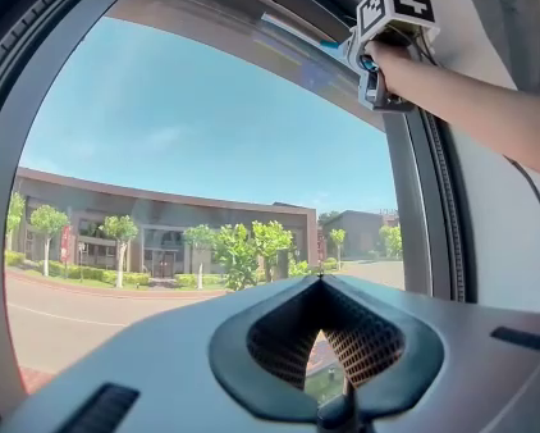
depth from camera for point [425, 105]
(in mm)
150 millimetres
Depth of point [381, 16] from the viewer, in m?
0.11 metres
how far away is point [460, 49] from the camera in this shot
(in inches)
11 inches
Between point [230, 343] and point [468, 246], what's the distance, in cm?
61 centimetres
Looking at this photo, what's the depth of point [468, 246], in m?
0.35 metres
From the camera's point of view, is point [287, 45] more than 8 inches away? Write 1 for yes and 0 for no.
1
